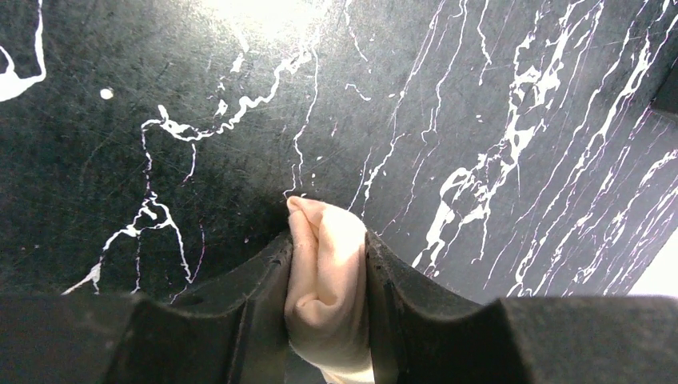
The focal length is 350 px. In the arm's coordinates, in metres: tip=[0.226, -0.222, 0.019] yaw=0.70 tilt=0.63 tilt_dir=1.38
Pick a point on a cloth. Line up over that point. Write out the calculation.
Cloth: at (325, 303)
Going straight down, the gripper lands at: (318, 227)
Offset right in the image: about -0.019 m, after correcting for the viewing angle (in raw pixels, the point is right of the landing spot)
Offset up in the image: about 0.000 m
Image right, in the arm's axes = (cos(yaw), sin(yaw)) = (cos(0.70), sin(0.70)) = (0.765, 0.644)
Image up, in the arm's axes = (-sin(yaw), cos(yaw)) = (-0.644, 0.765)
Move = offset right * image right + offset up * image up = -0.019 * (0.765, 0.644) + 0.000 * (-0.644, 0.765) = (-0.015, -0.012) m
New position = tip + move = (0.226, -0.222) + (-0.015, -0.012) = (0.211, -0.234) m
Distance to move = sqrt((-0.015)^2 + (-0.012)^2) = 0.019 m
Lined up before moving (within 0.02 m)? 0.019 < 0.02, so yes
